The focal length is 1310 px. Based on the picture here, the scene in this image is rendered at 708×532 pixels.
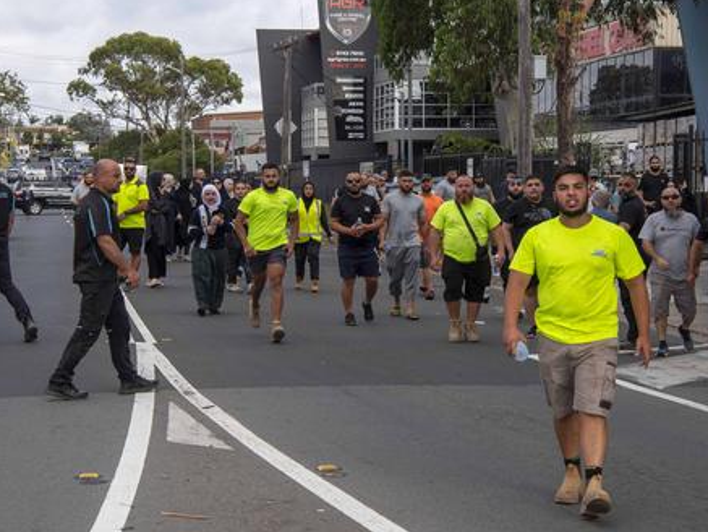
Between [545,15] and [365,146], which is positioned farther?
[365,146]

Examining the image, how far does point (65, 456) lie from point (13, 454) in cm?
35

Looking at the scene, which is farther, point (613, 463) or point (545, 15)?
point (545, 15)

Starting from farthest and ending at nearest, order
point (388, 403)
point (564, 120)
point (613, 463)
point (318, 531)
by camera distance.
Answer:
point (564, 120) → point (388, 403) → point (613, 463) → point (318, 531)

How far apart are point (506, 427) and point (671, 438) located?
1.14 meters

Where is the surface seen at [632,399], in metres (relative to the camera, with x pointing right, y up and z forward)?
(2.27, -1.09, 10.73)

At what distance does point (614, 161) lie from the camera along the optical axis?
41.3 metres

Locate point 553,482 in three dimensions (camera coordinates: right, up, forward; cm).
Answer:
(116, -126, 763)

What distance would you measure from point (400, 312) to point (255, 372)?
211 inches

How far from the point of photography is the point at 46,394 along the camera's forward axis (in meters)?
10.3

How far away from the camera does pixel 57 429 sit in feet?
29.5

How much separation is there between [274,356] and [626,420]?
4.10m

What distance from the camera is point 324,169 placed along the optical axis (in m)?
54.1

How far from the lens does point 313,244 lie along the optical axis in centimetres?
2028

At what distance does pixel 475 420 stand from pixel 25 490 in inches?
141

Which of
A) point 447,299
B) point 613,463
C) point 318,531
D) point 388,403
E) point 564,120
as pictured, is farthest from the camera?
point 564,120

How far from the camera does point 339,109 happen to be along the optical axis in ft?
210

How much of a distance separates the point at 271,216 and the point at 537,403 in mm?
4675

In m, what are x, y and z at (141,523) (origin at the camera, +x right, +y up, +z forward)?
(-1.07, -1.30, 6.56)

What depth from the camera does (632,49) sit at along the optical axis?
4257 cm

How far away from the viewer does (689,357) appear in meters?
13.5

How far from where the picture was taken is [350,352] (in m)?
13.0

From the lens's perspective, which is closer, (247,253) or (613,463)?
(613,463)
